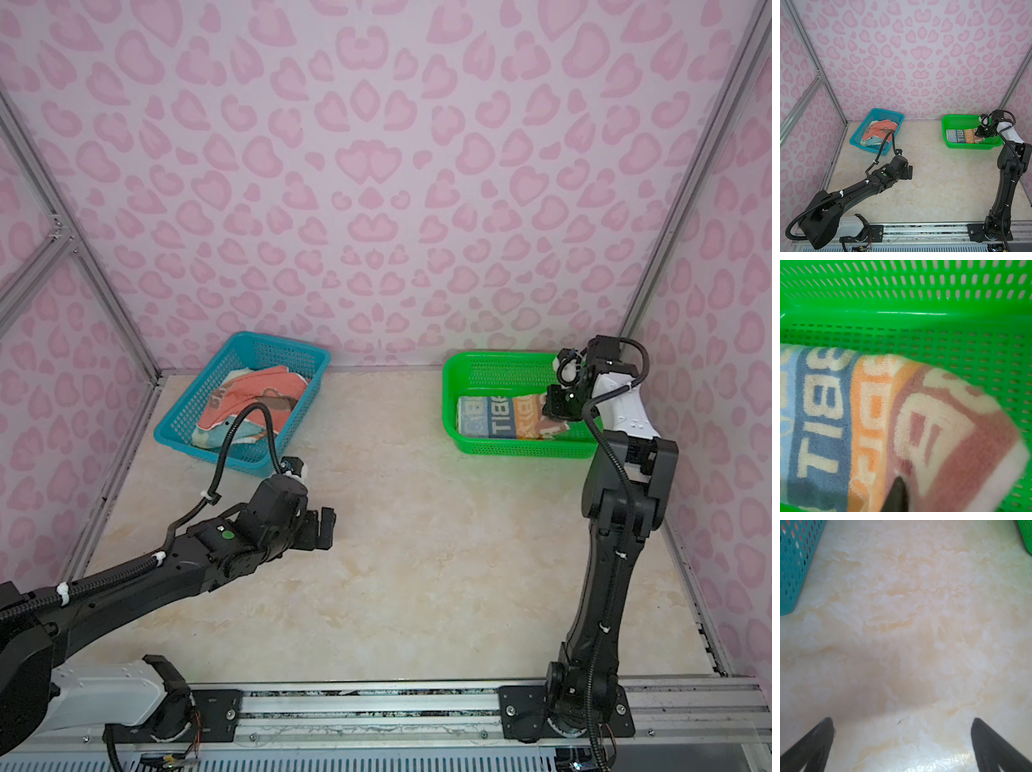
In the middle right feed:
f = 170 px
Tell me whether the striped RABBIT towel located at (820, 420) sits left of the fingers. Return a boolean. True
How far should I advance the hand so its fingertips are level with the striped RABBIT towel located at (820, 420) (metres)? 0.065
